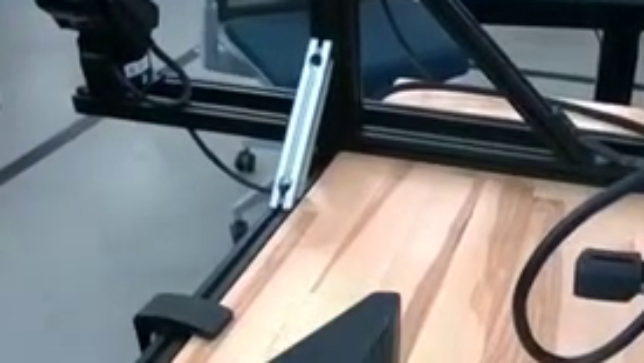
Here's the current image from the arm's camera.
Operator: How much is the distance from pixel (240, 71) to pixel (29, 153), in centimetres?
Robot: 99.4
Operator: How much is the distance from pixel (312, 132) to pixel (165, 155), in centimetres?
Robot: 194.3
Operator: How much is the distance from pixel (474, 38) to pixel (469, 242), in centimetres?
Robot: 17.0
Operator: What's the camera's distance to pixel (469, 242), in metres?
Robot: 0.586
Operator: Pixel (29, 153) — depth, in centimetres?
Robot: 259.4
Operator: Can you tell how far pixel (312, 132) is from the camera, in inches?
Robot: 26.4
